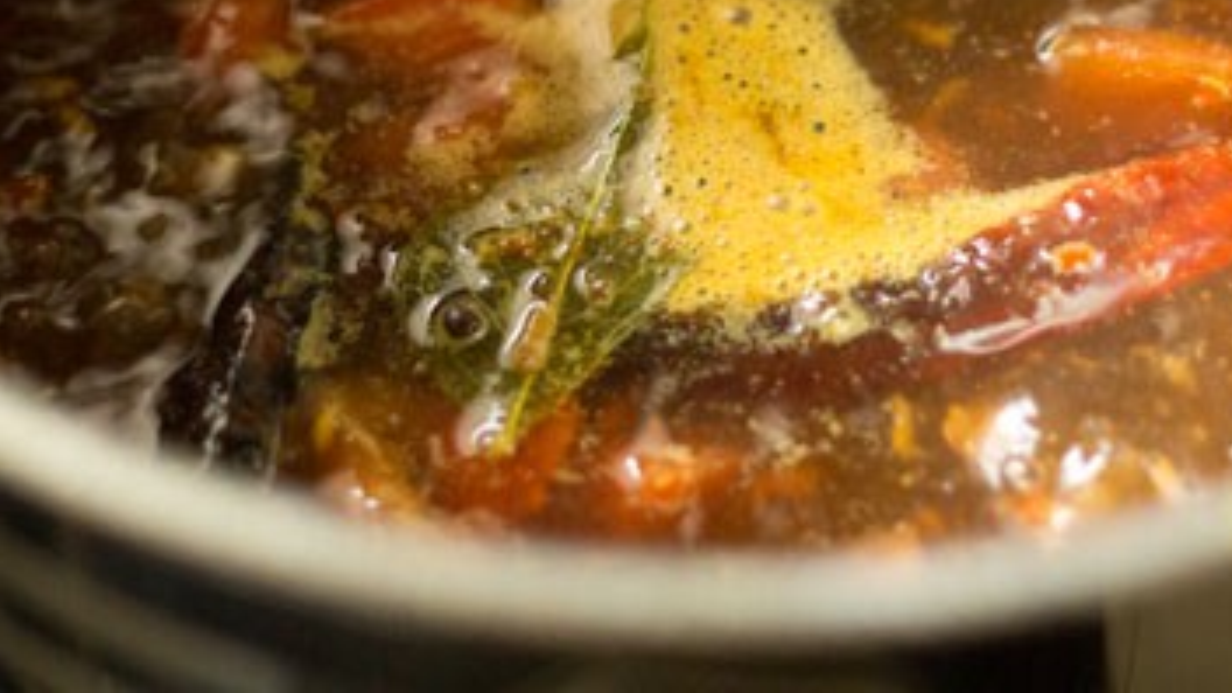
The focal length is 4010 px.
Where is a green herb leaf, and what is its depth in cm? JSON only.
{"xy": [537, 278], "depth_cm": 34.8}
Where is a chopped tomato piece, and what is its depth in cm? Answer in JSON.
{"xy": [1149, 71], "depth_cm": 36.4}
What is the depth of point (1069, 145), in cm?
35.9
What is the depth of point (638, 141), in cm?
36.1
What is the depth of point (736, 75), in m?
0.367
